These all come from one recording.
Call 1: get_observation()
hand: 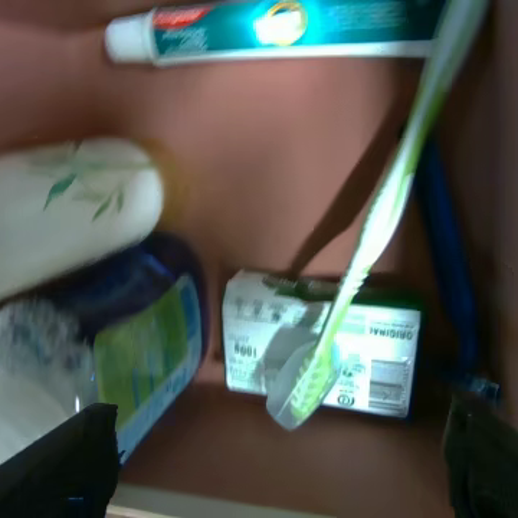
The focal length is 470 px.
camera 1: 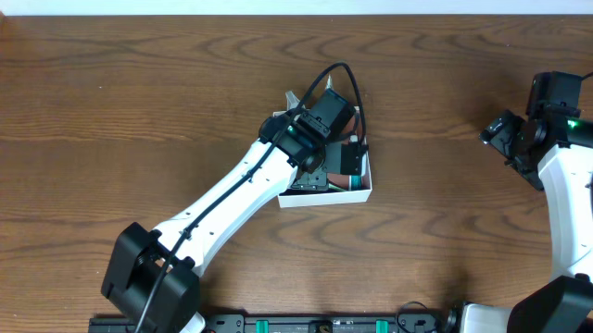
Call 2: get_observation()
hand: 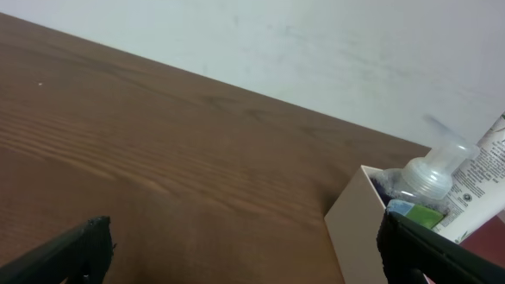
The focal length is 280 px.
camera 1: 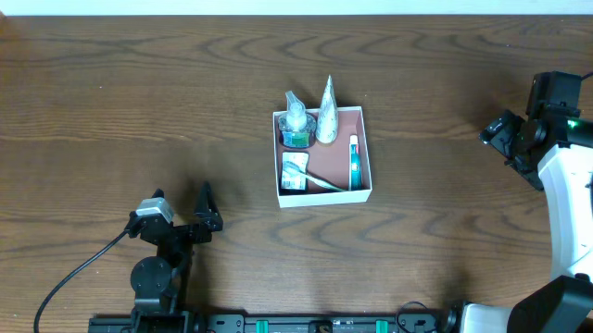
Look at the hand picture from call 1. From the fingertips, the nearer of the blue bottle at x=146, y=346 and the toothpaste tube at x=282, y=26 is the blue bottle.
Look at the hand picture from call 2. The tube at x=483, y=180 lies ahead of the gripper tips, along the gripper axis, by 6.0 inches.
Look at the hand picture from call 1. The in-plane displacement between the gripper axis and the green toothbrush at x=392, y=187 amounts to 1.8 inches to the right and 0.8 inches up.
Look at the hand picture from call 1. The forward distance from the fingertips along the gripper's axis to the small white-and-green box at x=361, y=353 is 3.5 inches.
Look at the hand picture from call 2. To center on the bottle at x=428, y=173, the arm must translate right.
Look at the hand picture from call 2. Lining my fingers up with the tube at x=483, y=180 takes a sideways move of 9.4 inches to the right.
